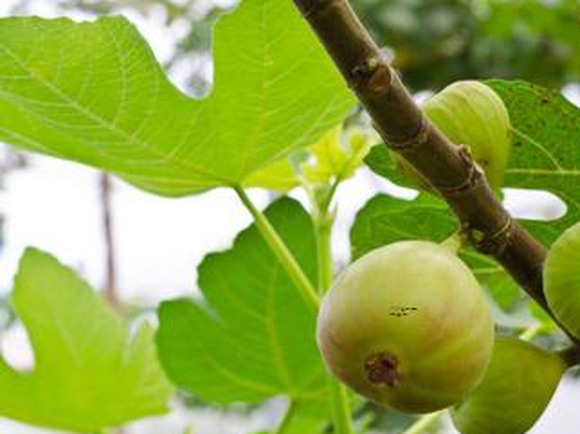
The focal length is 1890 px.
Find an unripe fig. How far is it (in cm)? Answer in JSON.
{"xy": [407, 326], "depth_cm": 48.1}
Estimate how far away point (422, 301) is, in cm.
48.4
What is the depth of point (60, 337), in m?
0.786
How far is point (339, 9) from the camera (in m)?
0.470
